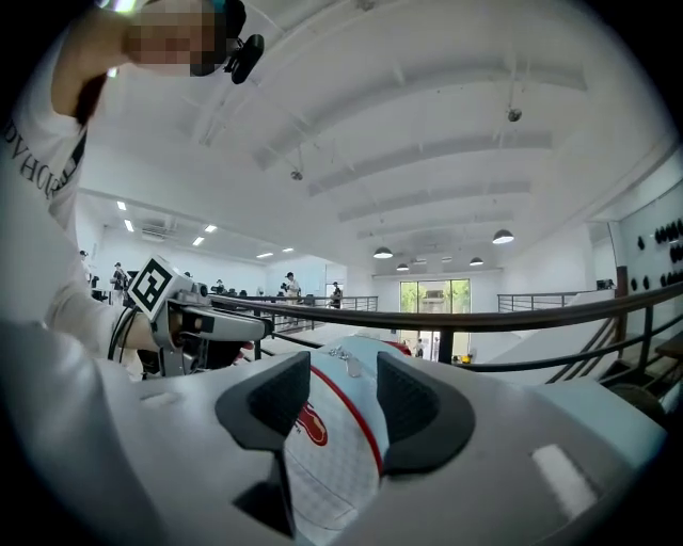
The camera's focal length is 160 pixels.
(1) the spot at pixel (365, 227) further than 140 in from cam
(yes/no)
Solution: Yes.
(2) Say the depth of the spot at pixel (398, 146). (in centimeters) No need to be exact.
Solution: 261 cm.
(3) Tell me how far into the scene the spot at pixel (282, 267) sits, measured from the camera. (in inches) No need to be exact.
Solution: 321 in.
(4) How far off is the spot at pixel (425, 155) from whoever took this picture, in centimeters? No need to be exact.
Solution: 263 cm.
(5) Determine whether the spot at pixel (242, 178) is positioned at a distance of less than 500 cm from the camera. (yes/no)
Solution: Yes.
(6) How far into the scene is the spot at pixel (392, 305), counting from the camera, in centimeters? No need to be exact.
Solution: 794 cm.
